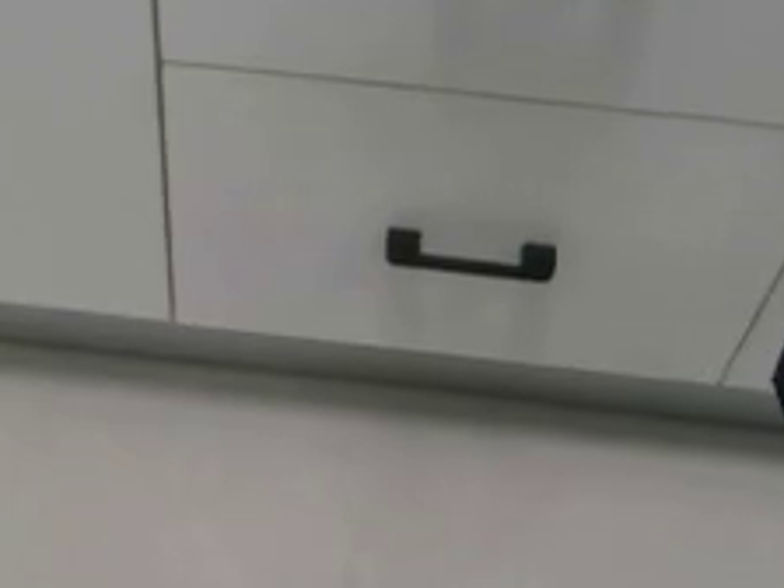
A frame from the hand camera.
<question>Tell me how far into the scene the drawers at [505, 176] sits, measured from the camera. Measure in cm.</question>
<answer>63 cm</answer>
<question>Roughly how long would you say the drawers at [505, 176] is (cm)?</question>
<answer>35 cm</answer>
